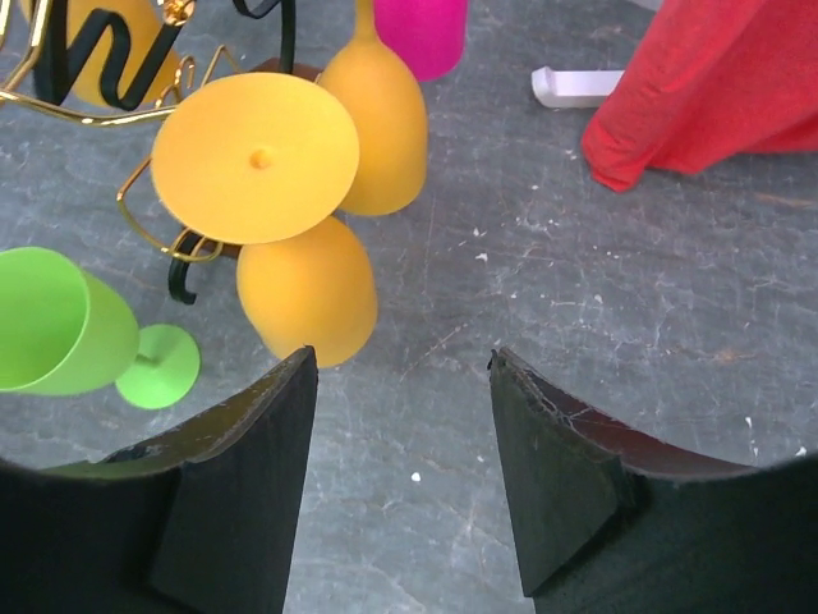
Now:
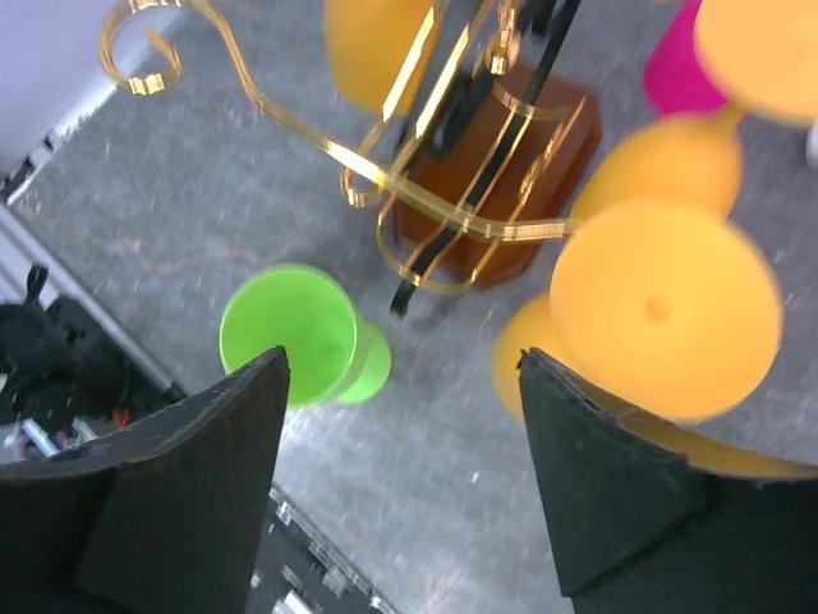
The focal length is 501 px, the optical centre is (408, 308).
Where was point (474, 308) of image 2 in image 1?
hidden
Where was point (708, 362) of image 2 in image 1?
[305, 192]
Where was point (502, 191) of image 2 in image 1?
hidden
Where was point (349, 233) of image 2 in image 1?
[141, 243]
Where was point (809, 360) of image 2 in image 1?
[576, 269]
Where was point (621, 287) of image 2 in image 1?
[225, 147]
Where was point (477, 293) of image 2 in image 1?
hidden
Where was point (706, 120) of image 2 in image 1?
[357, 40]
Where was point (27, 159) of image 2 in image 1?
out of view
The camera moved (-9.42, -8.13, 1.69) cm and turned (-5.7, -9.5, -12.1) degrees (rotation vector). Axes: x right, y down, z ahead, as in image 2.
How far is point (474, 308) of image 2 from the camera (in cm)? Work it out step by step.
In image 1: hidden, so can't triangulate
Estimated depth ≈ 44.7 cm
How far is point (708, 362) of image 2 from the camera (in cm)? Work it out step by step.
In image 1: (305, 192)
Lens distortion: small
Corrected for the turn = (305, 192) rotated by (5.7, 9.5, 12.1) degrees = (419, 130)
Disparity in x = 419 − 708 = -289 px
Pixels from centre = 419 − 408 = 11 px
Depth = (focal length × move right − pixels from centre × move ahead) ÷ disparity = (501 × (-9.42) − 11 × 1.69) ÷ (-289) = (-4719.42 − 18.59) ÷ (-289) = -4738.01 ÷ (-289) = 16.4 cm
